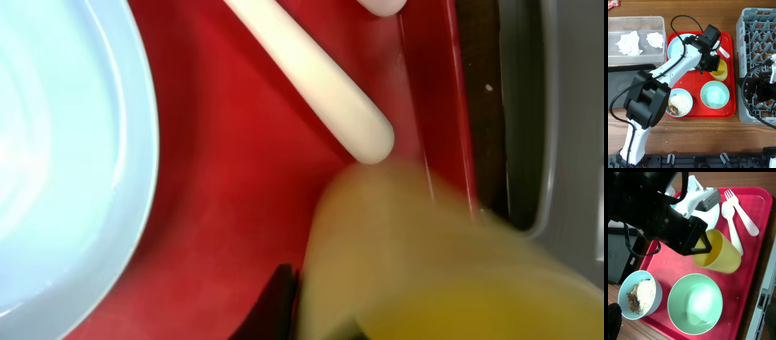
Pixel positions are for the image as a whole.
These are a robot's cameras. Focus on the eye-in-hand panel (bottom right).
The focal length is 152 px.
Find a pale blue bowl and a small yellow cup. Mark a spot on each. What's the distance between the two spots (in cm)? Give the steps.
Pale blue bowl: pixel (640, 294), depth ≈ 39.8 cm
Small yellow cup: pixel (724, 253), depth ≈ 26.8 cm
Offset across the image ≈ 22.1 cm
Depth offset = 39.8 - 26.8 = 13.0 cm
Distance = √(offset across the image² + depth offset²) = √(22.1² + 13.0²) = 25.6 cm
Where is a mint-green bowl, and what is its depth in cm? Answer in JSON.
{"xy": [695, 302], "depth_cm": 34.9}
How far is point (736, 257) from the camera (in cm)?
30.1
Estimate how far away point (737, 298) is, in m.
0.318
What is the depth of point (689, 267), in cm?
39.2
